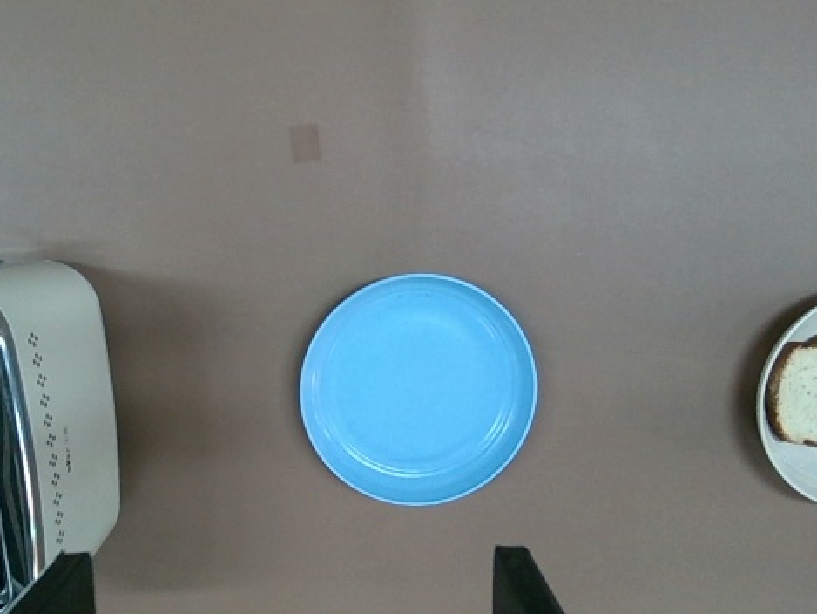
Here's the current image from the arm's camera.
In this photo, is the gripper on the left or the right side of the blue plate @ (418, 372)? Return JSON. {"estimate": "left"}
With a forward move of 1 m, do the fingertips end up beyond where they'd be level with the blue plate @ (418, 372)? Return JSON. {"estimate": true}
